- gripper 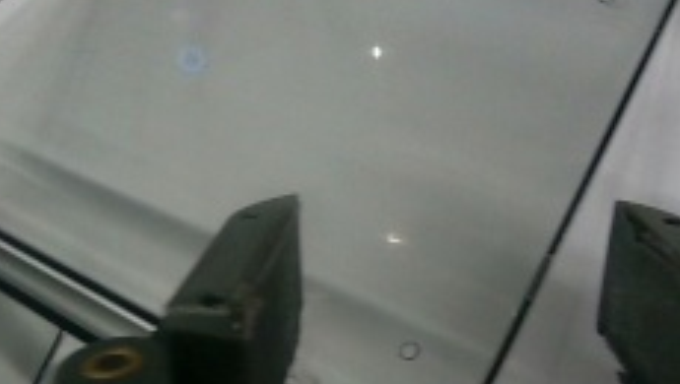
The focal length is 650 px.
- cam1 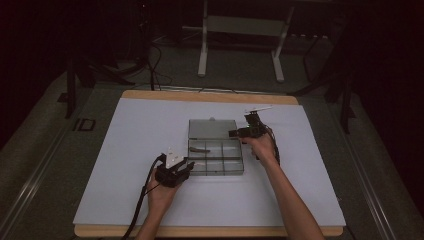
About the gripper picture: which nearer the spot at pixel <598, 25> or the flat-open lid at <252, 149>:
The spot at pixel <598, 25>
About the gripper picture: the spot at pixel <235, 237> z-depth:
90 millimeters
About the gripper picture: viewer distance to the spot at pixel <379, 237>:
149 millimeters
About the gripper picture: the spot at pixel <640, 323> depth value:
82 millimeters
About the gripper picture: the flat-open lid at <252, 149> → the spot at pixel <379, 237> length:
46 millimeters
